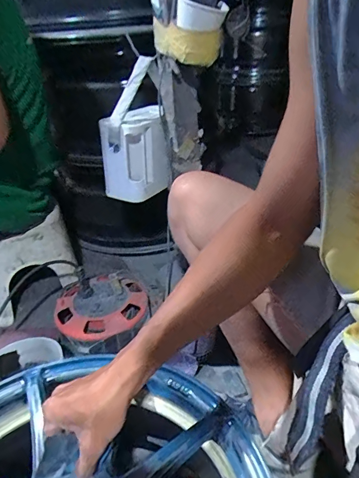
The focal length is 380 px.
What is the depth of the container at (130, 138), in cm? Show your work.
Edges: (139, 56), (153, 196)
Actual size ≈ 28.5 cm
Size in the image = √((153 - 139)² + (196 - 56)²) = 141 px
Distance from the camera = focal length × actual size / size in the image = 380 × 28.5 / 141 = 76.8 cm
